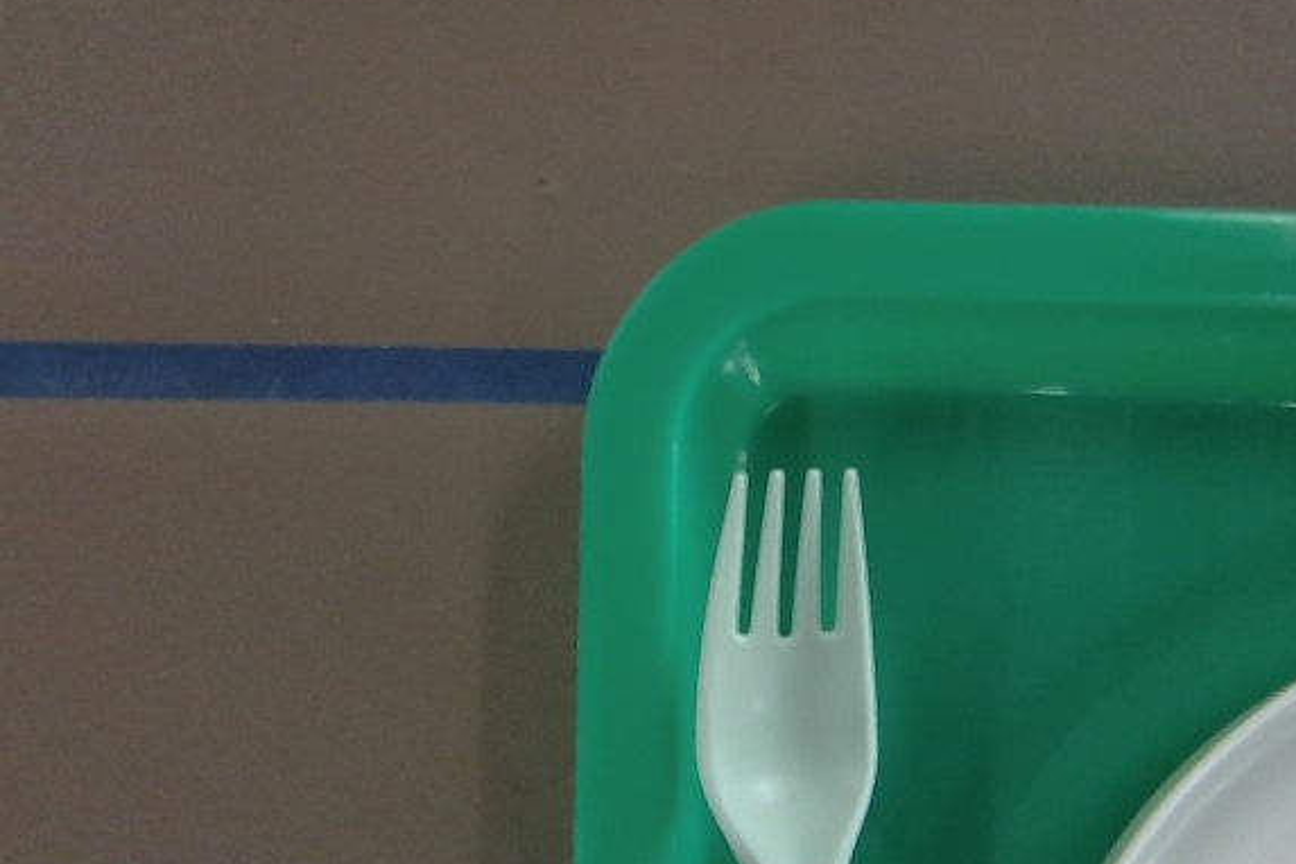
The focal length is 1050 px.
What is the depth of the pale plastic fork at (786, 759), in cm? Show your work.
True size ≈ 2.5 cm
Edges: (697, 759), (876, 759)
Size in pixels = 876 - 697 = 179 px
Distance from the camera = focal length * true size / size in pixels = 1050 * 2.5 / 179 = 14.7 cm
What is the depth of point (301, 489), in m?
0.188
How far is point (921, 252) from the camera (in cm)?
15.4
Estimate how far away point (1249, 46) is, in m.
0.188
